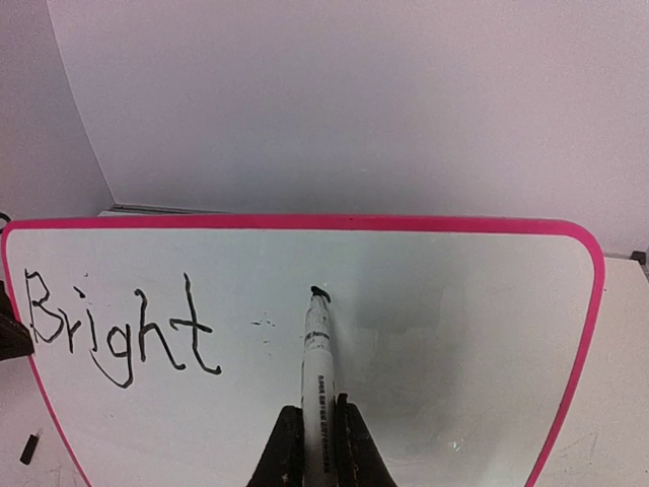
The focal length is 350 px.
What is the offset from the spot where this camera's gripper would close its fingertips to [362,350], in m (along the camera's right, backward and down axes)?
(0.016, -0.046, -0.007)

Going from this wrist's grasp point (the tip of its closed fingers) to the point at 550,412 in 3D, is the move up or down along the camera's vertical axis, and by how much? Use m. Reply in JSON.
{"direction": "down", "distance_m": 0.030}

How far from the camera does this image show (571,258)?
11.5 cm

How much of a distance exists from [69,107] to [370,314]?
32.83 inches

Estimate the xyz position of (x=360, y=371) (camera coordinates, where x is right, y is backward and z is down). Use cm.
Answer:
(1.8, -14.2, 5.4)

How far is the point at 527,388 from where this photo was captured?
0.426 feet

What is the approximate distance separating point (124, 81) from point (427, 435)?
0.72 meters

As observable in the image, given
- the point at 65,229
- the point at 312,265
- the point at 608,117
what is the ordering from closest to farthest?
the point at 312,265 < the point at 65,229 < the point at 608,117

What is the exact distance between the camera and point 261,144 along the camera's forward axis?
56.6 cm

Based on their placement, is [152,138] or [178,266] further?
[152,138]

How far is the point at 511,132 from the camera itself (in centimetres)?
41.5

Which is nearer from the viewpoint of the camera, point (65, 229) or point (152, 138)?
point (65, 229)

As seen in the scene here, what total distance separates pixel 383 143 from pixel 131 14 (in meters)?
0.49

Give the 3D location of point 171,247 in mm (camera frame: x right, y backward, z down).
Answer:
(-64, -144, 1)

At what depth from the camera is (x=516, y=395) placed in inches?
5.19

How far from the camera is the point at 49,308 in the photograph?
0.17 meters

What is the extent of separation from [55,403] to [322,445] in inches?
9.72

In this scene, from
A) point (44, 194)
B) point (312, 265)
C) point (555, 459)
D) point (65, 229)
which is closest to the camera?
point (312, 265)

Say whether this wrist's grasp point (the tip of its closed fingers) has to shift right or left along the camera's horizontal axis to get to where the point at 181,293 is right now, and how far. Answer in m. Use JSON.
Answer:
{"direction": "left", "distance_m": 0.064}

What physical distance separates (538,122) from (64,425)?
617mm

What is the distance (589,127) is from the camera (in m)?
0.36

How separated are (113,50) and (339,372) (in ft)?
2.26

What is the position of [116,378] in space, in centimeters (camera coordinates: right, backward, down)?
(-11.8, -17.2, 7.8)

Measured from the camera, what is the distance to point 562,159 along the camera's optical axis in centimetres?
40.7

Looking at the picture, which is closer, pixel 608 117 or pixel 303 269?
pixel 303 269

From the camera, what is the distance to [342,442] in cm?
7.0

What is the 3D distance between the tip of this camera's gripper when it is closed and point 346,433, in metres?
0.02
